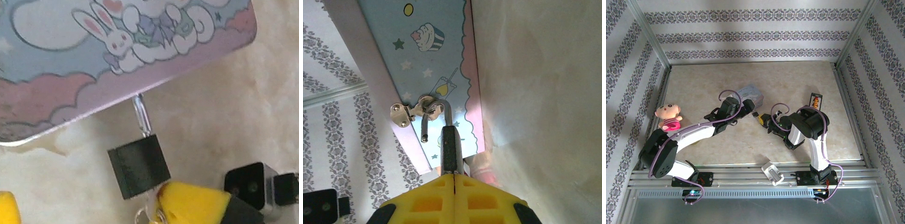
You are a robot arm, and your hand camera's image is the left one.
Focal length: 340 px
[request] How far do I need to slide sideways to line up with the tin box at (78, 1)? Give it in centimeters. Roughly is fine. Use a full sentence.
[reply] The sideways correction needed to align the end effector with the tin box at (78, 1) is 4 centimeters to the left.
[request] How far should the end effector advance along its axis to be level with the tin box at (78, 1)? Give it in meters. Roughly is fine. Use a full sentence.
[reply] The gripper's remaining advance to be level with the tin box at (78, 1) is 0.06 meters.
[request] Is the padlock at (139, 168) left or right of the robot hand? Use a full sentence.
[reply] For alignment with the padlock at (139, 168), the direction of travel is left.
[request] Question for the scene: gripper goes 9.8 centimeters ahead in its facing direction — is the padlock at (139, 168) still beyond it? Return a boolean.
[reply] false
